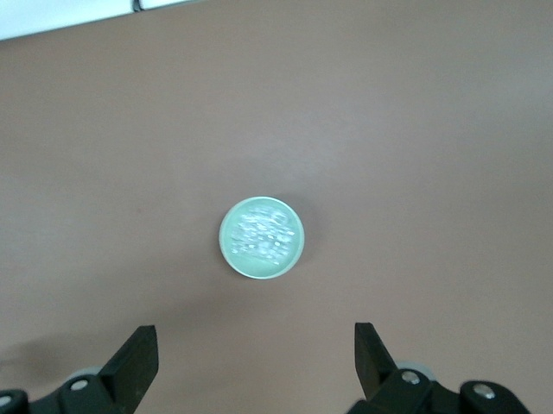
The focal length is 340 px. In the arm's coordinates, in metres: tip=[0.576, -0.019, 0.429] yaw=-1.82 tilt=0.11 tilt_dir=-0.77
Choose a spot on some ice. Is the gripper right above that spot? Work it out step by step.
Ice: at (261, 235)
Spot straight below the gripper: (256, 238)
Error right in the picture ≈ 0.008 m
Error up in the picture ≈ 0.006 m
Picture right, in the arm's axes = (cos(yaw), sin(yaw)) = (cos(-1.82), sin(-1.82)) = (-0.247, -0.969)
Picture up, in the arm's axes = (-sin(yaw), cos(yaw)) = (0.969, -0.247)
Move = error right × picture right + error up × picture up = 0.008 × (-0.247, -0.969) + 0.006 × (0.969, -0.247) = (0.004, -0.009) m
Target = tip + move = (0.576, -0.019) + (0.004, -0.009) = (0.580, -0.028) m
Length of the move = √(0.004² + (-0.009)²) = 0.010 m
Lined up (within 0.02 m)? 0.010 < 0.02, so yes
